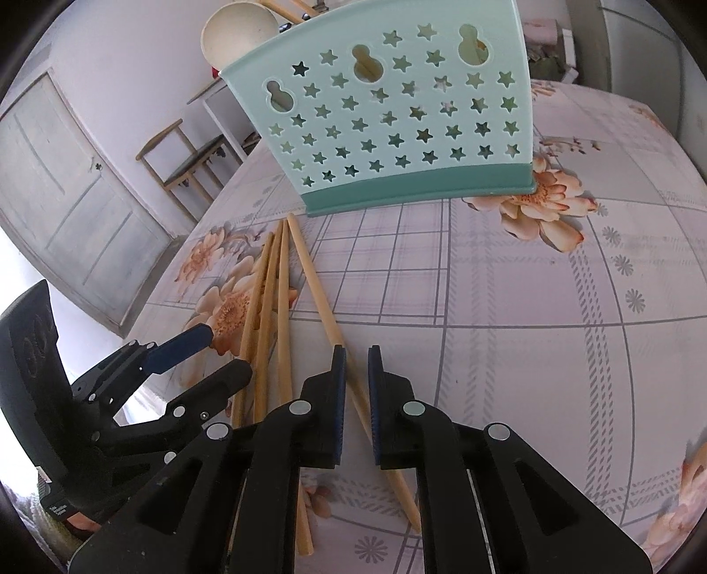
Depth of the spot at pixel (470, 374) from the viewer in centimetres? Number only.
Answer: 10.7
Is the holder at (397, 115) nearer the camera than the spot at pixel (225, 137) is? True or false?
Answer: true
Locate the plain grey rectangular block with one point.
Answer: no plain grey rectangular block visible
